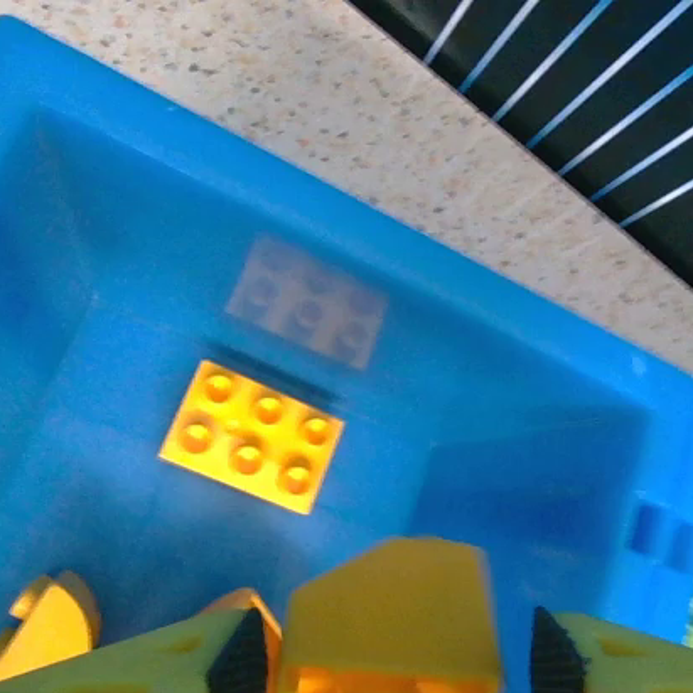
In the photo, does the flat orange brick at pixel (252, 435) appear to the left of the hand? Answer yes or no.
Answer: Yes
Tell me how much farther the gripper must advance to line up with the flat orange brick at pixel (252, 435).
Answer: Around 10.5 cm
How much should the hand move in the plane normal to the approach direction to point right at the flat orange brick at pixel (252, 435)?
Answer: Left: 4.5 cm, down: 2.6 cm
